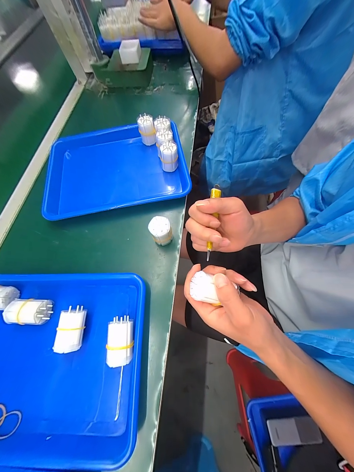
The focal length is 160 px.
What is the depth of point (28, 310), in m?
0.272
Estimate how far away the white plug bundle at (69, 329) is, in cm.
27.7
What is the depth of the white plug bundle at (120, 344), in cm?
26.6
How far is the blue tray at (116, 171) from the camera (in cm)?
40.1
